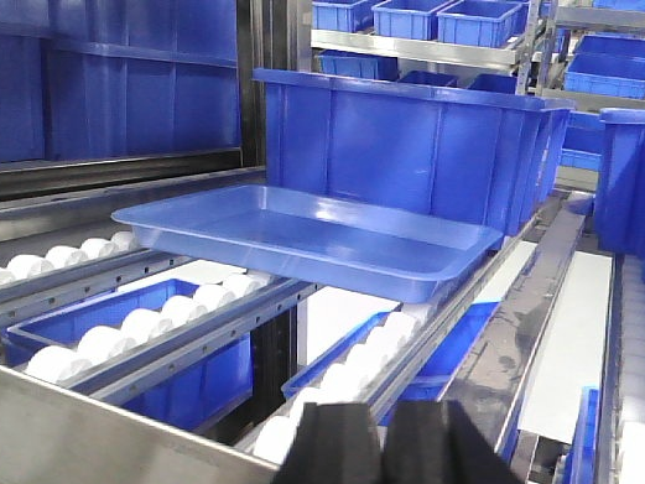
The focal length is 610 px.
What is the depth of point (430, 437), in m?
0.101
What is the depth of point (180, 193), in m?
0.729
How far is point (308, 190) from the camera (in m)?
0.772
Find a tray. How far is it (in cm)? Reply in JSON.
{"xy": [317, 237], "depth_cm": 65.9}
